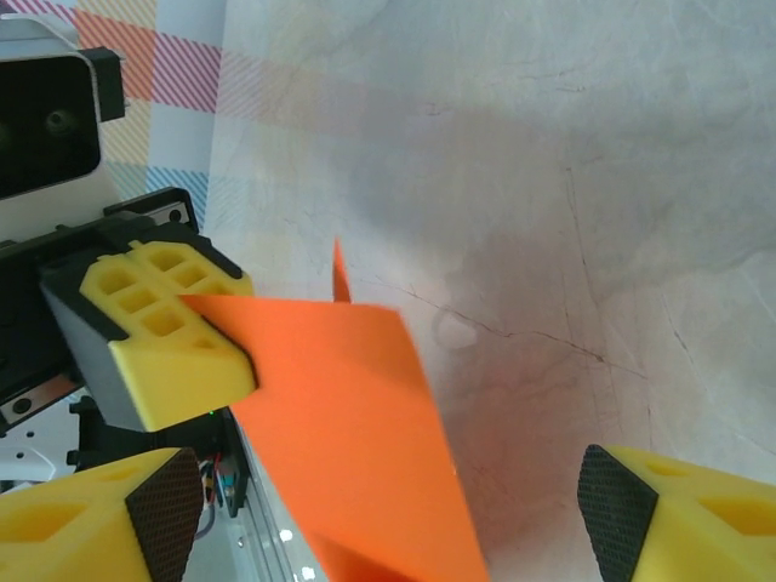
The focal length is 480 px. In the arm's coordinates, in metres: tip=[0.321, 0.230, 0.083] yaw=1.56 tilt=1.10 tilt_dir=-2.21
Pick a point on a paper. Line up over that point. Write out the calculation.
Paper: pixel (341, 421)
Going straight down, the gripper lands at: (615, 428)
Error right in the picture: about -0.038 m
Error up in the picture: about 0.004 m
Picture right, in the arm's axes = (cos(yaw), sin(yaw)) = (cos(1.56), sin(1.56)) = (0.011, 1.000)
Picture up, in the arm's axes = (-sin(yaw), cos(yaw)) = (-1.000, 0.011)
Move = error right * picture right + error up * picture up = -0.038 * (0.011, 1.000) + 0.004 * (-1.000, 0.011) = (-0.004, -0.038) m
New position = tip + move = (0.321, 0.230) + (-0.004, -0.038) = (0.317, 0.192) m
Distance to move = sqrt((-0.004)^2 + (-0.038)^2) = 0.038 m
Lined up before moving (within 0.02 m)? 0.038 >= 0.02, so no
